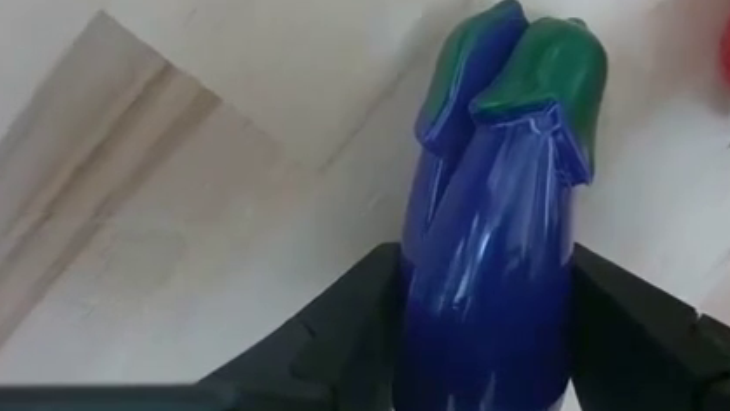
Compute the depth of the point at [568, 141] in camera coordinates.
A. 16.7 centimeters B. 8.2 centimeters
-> B.
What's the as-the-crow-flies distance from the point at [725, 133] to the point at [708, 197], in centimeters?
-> 1.4 centimeters.
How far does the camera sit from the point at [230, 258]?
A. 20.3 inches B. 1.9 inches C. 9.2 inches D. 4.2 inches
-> D.
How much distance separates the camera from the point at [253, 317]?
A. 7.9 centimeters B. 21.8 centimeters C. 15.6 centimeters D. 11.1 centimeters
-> D.
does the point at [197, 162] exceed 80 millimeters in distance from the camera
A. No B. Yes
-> B.
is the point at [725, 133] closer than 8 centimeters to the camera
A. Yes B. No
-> B.
